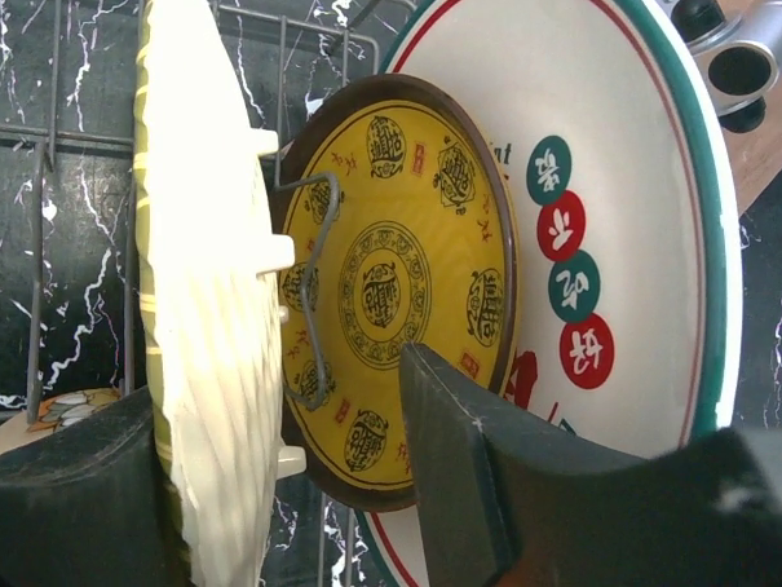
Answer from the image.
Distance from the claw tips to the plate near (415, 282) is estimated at six centimetres.
